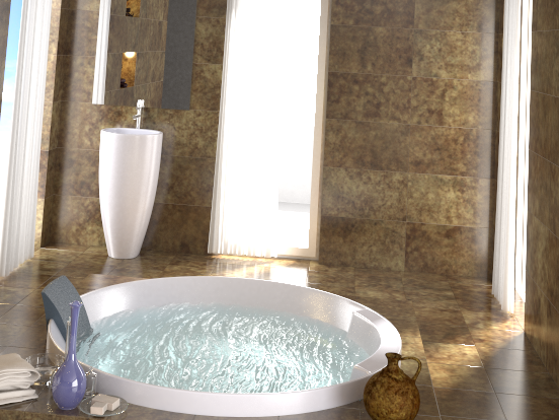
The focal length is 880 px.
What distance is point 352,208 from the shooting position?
6865 millimetres

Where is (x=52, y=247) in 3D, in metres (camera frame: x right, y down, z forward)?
(-1.71, 0.26, 6.95)

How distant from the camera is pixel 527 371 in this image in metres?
5.05

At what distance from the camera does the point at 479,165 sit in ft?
22.1

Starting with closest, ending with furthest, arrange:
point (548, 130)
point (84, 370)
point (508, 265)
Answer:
point (84, 370) → point (548, 130) → point (508, 265)

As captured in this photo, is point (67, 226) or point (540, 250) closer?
point (540, 250)

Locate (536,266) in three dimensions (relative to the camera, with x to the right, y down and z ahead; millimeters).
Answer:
(1463, 298, 5326)

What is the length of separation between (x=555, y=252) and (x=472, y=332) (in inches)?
37.8

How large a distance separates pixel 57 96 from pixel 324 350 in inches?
122

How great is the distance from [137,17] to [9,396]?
355cm

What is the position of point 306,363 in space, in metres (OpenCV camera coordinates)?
(0.13, 0.71, 4.72)

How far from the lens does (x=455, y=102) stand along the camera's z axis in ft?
21.9

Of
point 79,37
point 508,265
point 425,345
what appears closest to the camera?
point 425,345

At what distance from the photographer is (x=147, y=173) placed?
657 centimetres

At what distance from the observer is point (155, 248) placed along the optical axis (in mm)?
7037

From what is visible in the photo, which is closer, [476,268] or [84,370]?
[84,370]

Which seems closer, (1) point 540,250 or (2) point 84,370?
(2) point 84,370

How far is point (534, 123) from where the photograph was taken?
5326mm

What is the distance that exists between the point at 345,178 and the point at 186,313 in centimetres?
198

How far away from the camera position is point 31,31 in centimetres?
591

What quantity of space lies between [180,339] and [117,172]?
6.36 ft

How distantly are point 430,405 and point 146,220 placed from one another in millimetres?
3095

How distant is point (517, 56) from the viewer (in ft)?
18.7
